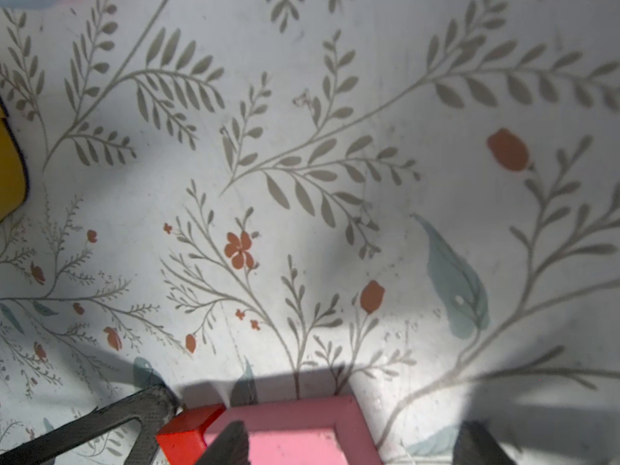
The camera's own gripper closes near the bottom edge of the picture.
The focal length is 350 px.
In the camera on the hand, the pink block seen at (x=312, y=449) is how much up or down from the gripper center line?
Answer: The pink block seen at (x=312, y=449) is 1.2 centimeters down.
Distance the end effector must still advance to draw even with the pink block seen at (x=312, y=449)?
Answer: Around 0.6 centimeters forward.
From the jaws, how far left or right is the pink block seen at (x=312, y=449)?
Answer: 1.5 centimeters left, approximately.
